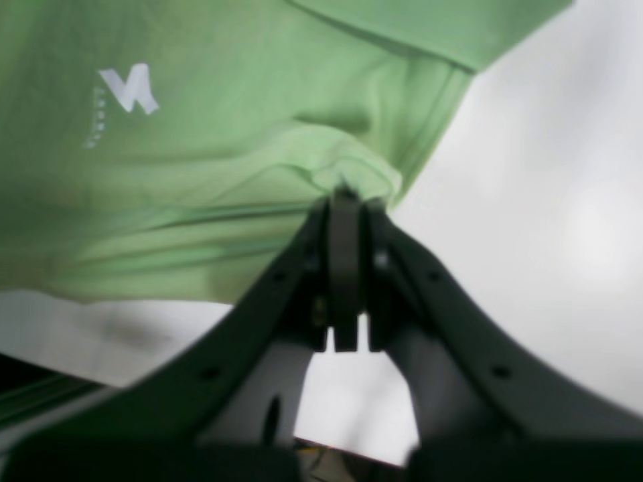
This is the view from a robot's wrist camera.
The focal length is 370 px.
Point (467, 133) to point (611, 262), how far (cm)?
about 8.0 centimetres

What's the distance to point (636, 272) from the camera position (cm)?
about 13.6 centimetres

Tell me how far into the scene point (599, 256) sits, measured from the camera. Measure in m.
about 0.139 metres

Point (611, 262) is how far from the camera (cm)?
about 13.9 centimetres

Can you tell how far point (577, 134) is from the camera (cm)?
about 14.1 centimetres

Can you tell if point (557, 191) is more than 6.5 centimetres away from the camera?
yes

